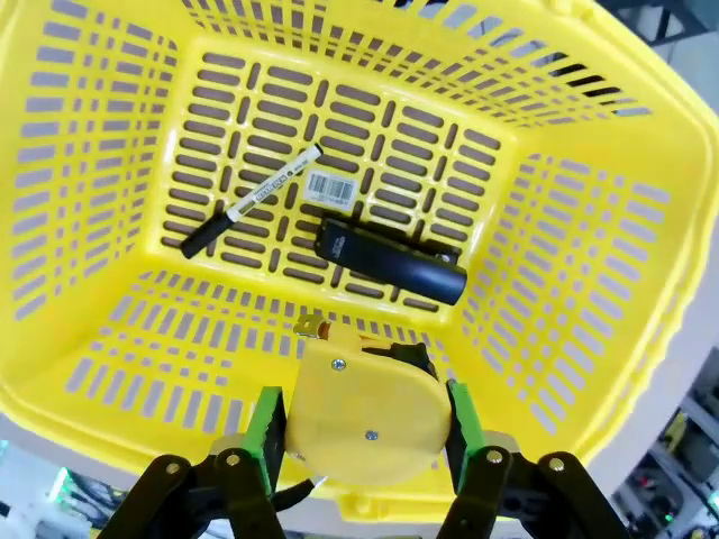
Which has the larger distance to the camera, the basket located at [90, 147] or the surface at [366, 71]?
the surface at [366, 71]
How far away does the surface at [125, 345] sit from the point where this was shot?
around 0.224 meters
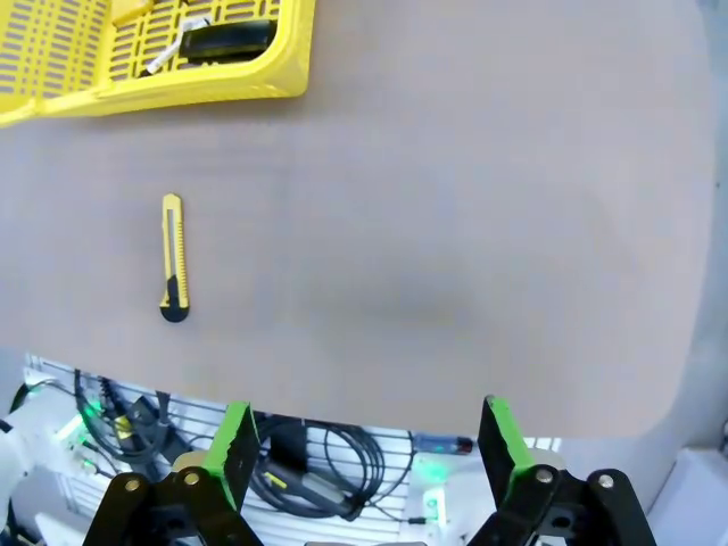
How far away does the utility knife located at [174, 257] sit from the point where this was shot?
around 0.429 meters
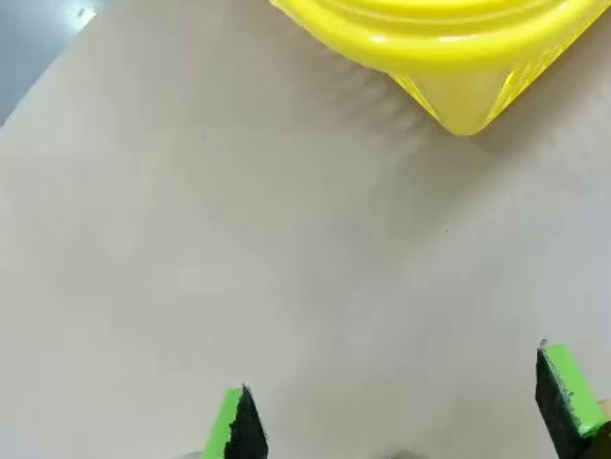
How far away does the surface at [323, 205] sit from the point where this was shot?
around 0.258 meters
